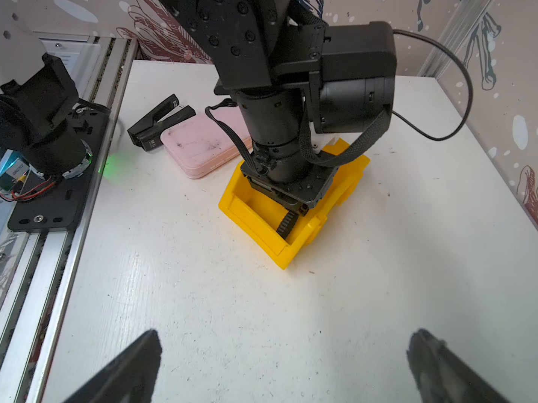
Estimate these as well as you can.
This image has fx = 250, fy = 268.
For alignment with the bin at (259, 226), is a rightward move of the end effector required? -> no
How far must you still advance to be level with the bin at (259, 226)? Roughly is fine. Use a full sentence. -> The along-axis distance from the fingertips to the bin at (259, 226) works out to 208 mm.
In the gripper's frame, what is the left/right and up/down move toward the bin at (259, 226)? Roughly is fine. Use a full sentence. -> To line the gripper up with the bin at (259, 226) in its own frame, it should move 32 mm to the left and 86 mm down.
